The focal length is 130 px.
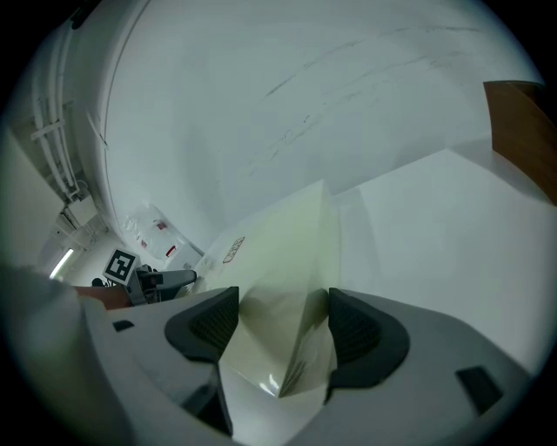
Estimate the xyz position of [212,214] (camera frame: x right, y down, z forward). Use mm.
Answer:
(-373, -53, 681)

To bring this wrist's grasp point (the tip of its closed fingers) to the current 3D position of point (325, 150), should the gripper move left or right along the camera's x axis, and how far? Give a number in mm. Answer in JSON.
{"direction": "right", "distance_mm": 152}

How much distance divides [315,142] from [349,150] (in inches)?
4.31

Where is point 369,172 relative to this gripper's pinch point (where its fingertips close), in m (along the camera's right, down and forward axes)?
(0.307, -0.225, 0.266)

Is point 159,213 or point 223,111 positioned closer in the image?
point 223,111

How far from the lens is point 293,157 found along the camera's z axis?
408mm

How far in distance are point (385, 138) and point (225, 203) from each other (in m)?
0.681

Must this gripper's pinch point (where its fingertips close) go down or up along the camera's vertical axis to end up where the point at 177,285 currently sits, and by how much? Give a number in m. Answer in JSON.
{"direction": "down", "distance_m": 0.056}

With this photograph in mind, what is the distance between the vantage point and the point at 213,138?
412 millimetres

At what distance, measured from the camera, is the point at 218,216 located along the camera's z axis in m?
0.680

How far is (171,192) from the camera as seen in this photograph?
652 mm

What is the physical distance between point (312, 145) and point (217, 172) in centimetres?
39.4

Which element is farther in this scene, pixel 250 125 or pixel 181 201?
pixel 181 201

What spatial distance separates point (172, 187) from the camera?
62.3 cm

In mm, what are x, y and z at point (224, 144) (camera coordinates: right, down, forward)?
(-208, -299, 423)

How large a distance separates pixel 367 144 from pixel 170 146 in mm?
813

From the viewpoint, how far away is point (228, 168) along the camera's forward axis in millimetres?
486

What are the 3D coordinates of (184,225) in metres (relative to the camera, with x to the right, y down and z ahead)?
(-0.686, 0.006, 0.826)

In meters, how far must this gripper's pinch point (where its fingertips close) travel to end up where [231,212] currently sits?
0.592

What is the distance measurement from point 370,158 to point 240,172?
467 mm

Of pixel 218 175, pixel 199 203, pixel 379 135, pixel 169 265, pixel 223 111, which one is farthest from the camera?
pixel 169 265

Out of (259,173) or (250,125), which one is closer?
(250,125)

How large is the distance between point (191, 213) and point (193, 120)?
53.4 centimetres

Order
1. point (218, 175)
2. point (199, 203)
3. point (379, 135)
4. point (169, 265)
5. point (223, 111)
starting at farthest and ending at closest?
point (169, 265) > point (199, 203) > point (218, 175) > point (223, 111) > point (379, 135)

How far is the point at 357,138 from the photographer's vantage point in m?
0.321

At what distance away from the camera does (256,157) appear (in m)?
0.435

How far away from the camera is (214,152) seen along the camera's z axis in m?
0.452
